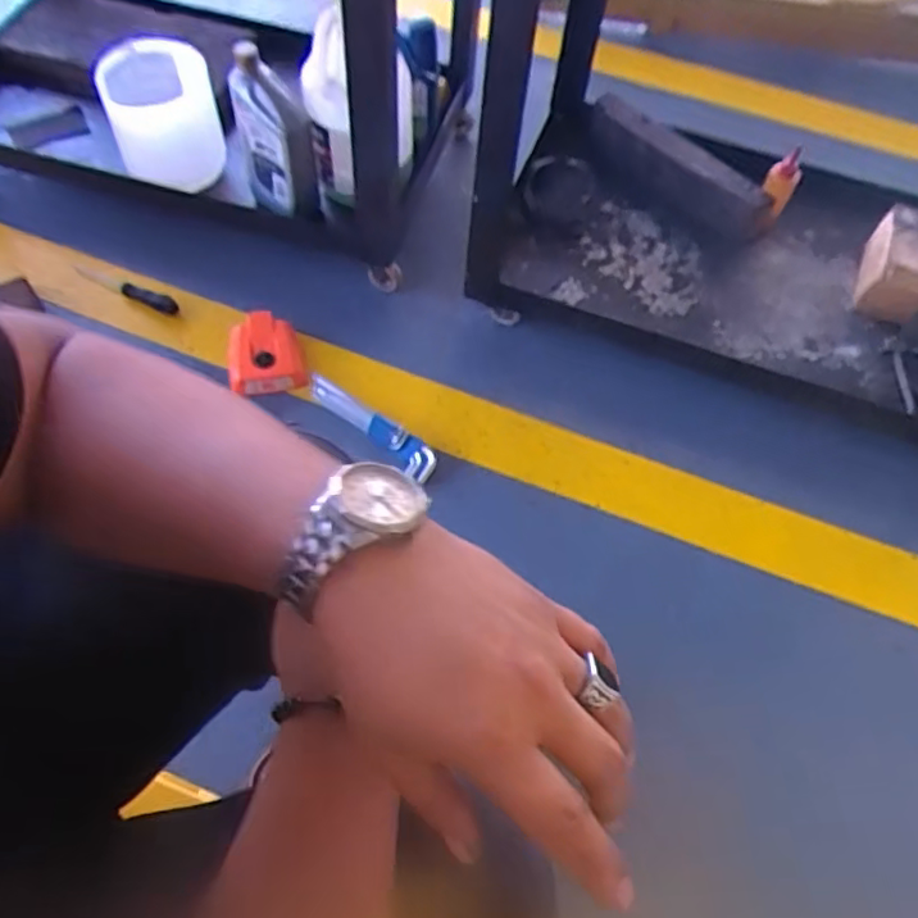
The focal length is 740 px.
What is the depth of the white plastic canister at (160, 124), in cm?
119.8
